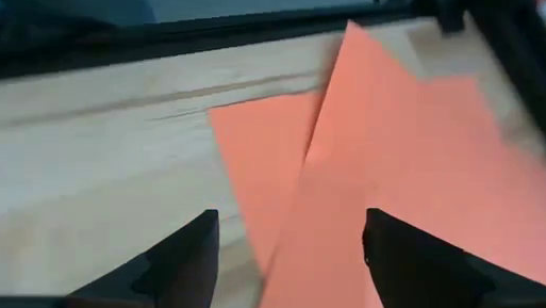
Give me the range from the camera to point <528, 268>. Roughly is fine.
22 cm.
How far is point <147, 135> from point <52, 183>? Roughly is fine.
4 cm.
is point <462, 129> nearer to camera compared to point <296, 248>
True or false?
False.
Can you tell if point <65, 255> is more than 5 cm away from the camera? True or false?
True.
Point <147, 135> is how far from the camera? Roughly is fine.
16 cm.
